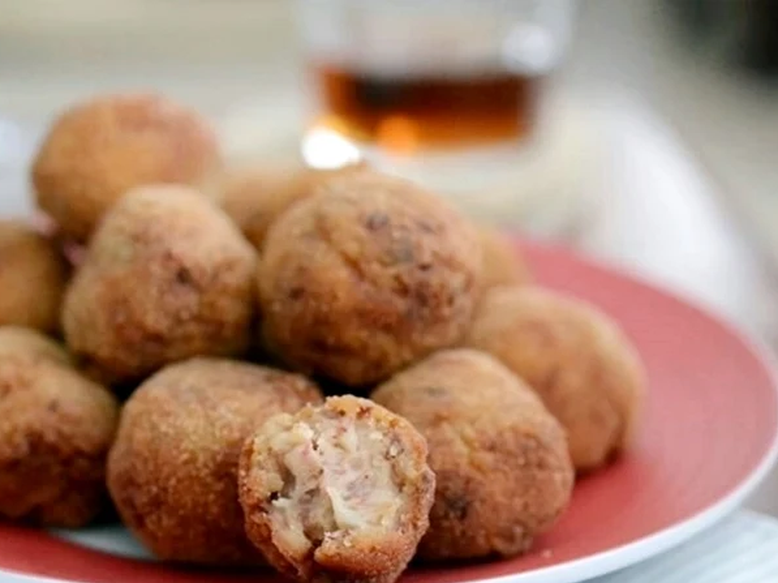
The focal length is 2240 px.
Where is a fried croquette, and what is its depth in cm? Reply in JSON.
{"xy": [368, 279], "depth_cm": 38.9}
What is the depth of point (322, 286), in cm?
38.8
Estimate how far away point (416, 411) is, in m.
0.383
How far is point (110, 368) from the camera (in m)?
0.403
